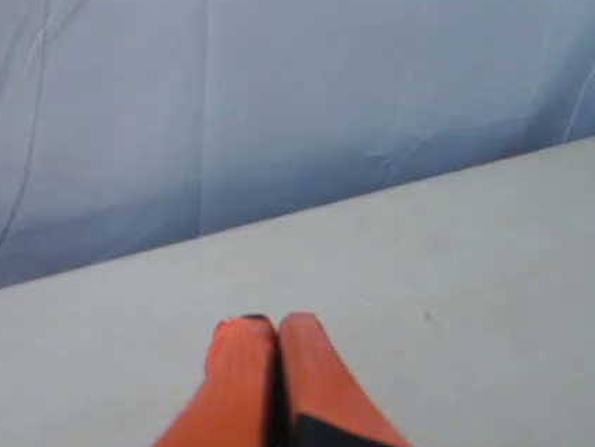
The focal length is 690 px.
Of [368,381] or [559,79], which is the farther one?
[559,79]

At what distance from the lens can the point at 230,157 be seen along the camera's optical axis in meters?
0.727

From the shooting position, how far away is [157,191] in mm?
706

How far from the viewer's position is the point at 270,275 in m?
0.664

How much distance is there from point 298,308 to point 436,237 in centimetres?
19.6

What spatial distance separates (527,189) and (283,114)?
0.325 m

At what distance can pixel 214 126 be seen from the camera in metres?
0.690

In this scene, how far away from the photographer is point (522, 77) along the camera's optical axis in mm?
895

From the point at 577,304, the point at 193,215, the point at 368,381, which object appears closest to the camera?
the point at 368,381

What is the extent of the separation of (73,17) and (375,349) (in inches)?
14.86

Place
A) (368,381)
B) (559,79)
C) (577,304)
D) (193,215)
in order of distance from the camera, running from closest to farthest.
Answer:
(368,381), (577,304), (193,215), (559,79)

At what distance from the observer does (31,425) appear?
504 mm

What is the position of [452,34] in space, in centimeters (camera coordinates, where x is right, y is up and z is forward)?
(17.6, 21.4, 77.9)

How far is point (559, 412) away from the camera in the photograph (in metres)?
0.581

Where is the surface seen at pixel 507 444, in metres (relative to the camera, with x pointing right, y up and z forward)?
(0.160, -0.168, 0.550)

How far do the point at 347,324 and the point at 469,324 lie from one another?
0.377 feet

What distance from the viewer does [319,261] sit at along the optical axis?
691 mm

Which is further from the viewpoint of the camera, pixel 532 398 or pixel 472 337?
pixel 472 337

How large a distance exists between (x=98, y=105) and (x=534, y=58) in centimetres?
56.0

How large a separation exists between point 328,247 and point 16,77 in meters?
0.338

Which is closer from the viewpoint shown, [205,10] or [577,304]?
[205,10]

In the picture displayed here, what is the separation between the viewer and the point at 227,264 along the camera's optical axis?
0.668 m

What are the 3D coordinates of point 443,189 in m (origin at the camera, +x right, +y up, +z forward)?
(0.172, 0.040, 0.824)
